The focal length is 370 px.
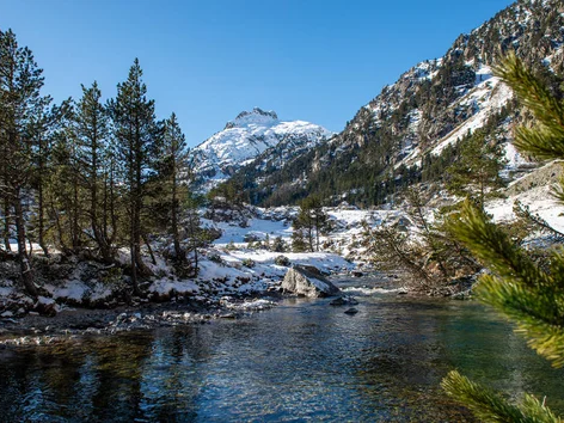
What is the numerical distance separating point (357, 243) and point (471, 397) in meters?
73.0

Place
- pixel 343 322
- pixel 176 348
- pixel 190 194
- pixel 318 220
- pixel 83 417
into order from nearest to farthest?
1. pixel 83 417
2. pixel 176 348
3. pixel 343 322
4. pixel 190 194
5. pixel 318 220

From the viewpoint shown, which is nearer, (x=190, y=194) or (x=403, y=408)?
(x=403, y=408)

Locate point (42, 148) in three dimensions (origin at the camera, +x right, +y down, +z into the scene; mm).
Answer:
(-12797, -3346, 19843)

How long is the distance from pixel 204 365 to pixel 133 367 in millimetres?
2149

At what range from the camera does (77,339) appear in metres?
14.5

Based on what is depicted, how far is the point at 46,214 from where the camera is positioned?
27.1m

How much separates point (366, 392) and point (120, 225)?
80.6ft

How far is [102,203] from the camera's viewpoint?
2538 cm

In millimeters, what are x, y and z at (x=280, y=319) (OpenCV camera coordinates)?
(-98, 5537, 19140)

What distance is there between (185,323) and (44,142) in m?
11.9

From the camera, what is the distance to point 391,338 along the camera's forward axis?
1451 centimetres

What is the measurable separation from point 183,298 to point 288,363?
1507 centimetres

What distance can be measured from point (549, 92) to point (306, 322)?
17910mm

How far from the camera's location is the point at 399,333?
1521 cm

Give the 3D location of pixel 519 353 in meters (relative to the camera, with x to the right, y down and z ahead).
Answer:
(7.63, 4.56, 12.11)

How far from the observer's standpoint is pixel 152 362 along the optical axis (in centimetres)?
1189

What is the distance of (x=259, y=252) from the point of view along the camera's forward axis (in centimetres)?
5681

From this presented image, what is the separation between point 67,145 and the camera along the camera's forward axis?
77.8ft

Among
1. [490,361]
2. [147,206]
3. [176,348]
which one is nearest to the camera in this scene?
[490,361]

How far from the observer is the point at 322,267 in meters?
52.2

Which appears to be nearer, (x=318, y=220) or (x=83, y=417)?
(x=83, y=417)

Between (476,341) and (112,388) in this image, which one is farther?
(476,341)
